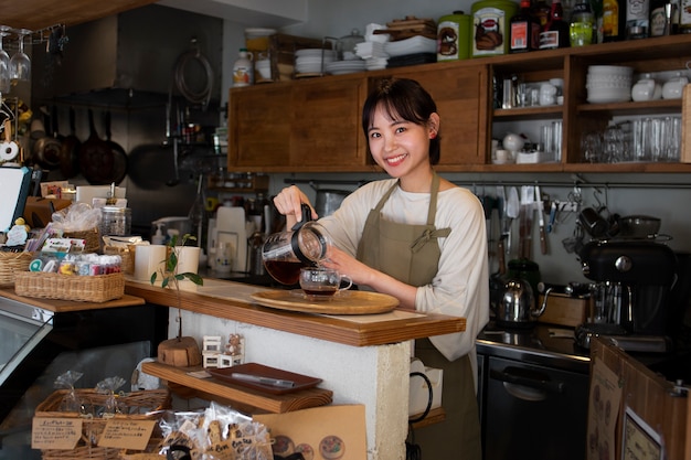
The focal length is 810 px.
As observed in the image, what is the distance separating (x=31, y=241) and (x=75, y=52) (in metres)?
3.82

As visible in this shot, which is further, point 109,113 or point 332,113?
point 109,113

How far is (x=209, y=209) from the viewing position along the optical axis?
238 inches

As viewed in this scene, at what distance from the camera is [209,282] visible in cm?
249

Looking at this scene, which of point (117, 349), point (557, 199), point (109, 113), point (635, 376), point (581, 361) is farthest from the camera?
point (109, 113)

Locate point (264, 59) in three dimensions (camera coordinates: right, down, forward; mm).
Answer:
(-530, -1118, 5301)

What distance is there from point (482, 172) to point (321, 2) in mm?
1900

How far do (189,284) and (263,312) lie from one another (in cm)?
56

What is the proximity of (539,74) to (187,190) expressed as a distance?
308 centimetres

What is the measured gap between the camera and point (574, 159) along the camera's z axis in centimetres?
386

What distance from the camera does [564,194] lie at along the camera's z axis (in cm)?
419

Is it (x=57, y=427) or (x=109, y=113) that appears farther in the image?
(x=109, y=113)

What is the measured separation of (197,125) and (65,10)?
2968mm

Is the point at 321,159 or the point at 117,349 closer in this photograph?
the point at 117,349

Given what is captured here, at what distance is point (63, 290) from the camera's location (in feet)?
6.93

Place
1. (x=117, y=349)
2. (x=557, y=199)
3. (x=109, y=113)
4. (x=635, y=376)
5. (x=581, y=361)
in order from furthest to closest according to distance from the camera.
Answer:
(x=109, y=113), (x=557, y=199), (x=581, y=361), (x=117, y=349), (x=635, y=376)

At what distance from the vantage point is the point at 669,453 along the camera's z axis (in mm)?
1477

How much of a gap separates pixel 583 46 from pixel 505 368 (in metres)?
1.54

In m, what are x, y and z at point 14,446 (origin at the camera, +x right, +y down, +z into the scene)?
(-0.81, 0.53, 1.98)

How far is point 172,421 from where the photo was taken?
177cm

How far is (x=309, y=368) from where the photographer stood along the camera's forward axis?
1.86 meters

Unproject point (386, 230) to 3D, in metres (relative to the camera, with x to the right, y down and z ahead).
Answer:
(0.13, 0.00, 2.57)

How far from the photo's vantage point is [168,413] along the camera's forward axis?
181cm
